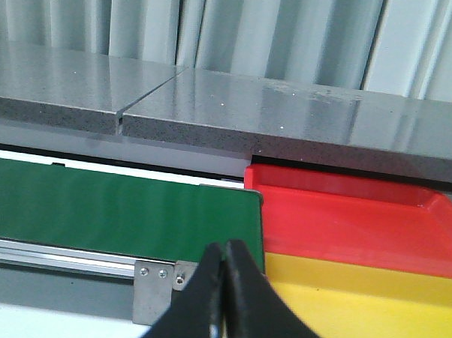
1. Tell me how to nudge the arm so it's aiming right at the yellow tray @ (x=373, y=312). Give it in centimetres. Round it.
right: 15, down: 20
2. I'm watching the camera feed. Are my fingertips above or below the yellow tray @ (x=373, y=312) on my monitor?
above
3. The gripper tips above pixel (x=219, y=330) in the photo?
yes
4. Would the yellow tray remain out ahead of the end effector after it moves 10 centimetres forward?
yes
